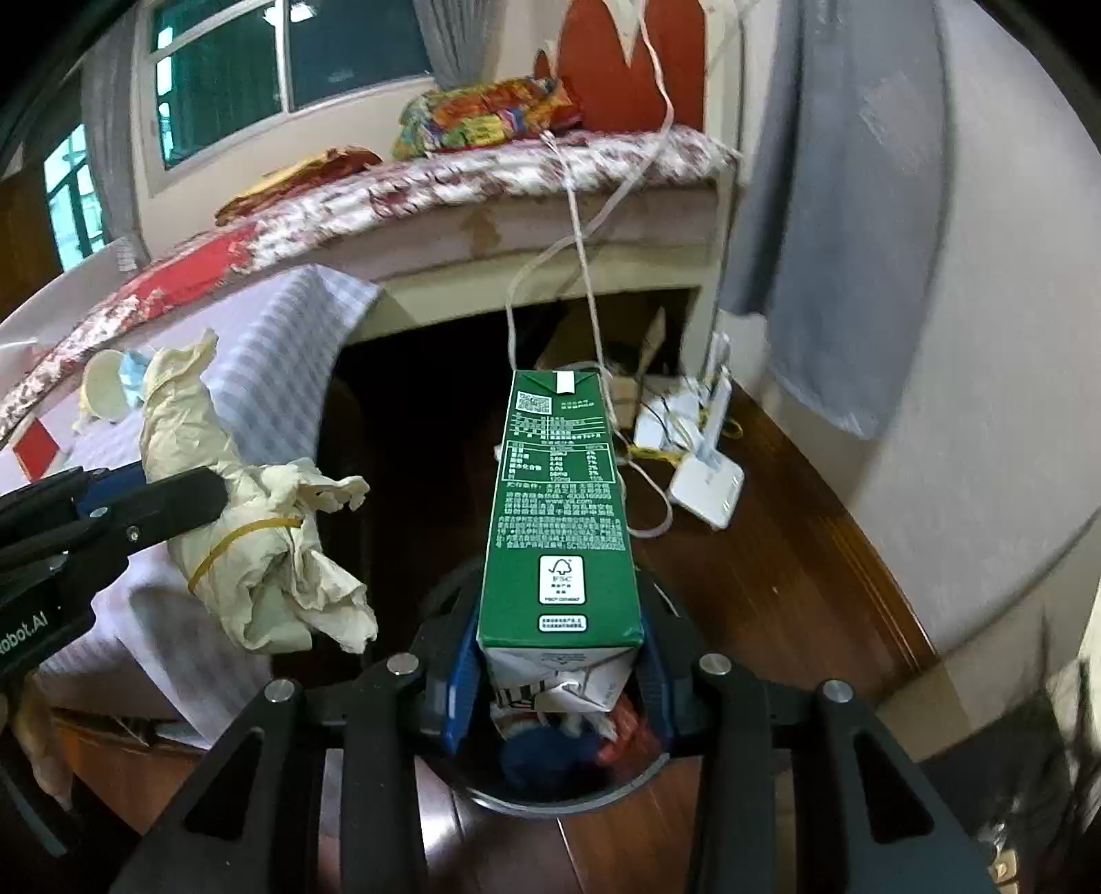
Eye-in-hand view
Query: In this image, is the green milk carton at x=559, y=625 narrower than 0.02 metres?
Result: no
Query: For this image, determine the depth of the green milk carton at x=559, y=625. Measure in meters. No need to be exact.
Result: 0.09 metres
